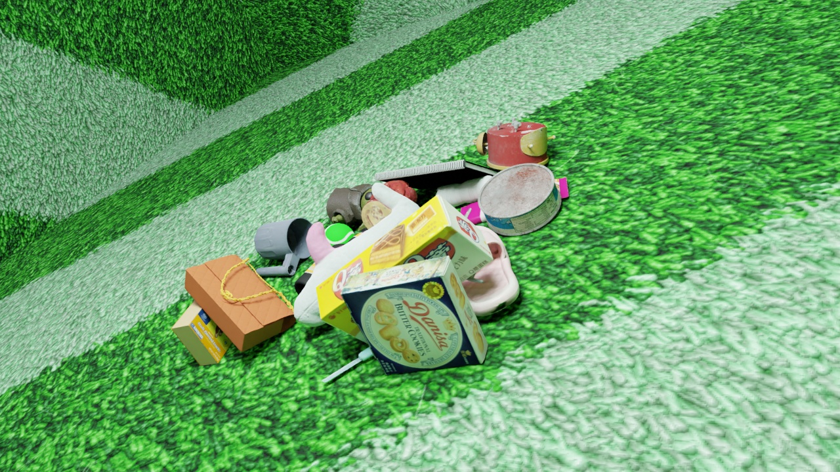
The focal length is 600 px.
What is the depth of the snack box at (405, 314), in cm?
76.8
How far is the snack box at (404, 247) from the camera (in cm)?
83.5
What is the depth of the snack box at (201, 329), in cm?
105.7
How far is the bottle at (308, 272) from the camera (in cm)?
108.5
